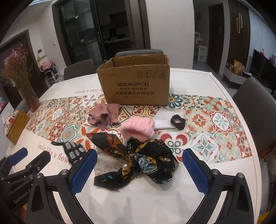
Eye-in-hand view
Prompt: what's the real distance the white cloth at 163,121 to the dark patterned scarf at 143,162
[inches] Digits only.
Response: 6.3

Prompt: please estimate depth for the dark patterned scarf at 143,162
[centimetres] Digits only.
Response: 19.6

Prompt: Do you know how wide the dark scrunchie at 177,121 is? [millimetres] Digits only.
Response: 46

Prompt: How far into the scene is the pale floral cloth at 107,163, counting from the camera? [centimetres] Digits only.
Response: 22.6

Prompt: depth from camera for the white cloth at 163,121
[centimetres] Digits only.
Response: 31.9

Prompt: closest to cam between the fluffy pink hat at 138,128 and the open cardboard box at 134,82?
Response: fluffy pink hat

